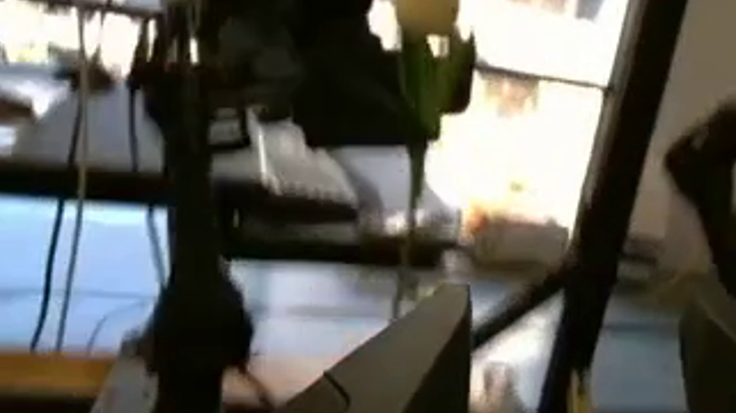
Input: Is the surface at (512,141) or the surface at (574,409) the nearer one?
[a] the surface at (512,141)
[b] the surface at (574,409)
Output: [b] the surface at (574,409)
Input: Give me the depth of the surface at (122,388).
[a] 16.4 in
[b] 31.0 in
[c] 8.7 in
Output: [b] 31.0 in
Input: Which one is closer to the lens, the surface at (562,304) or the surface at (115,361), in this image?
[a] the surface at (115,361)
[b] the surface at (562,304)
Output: [b] the surface at (562,304)
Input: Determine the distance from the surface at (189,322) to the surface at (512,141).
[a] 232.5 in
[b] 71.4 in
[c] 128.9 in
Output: [c] 128.9 in
